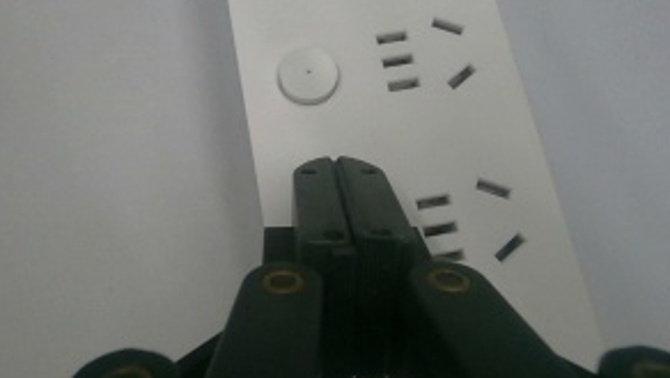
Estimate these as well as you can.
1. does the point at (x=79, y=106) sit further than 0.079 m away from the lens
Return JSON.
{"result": true}
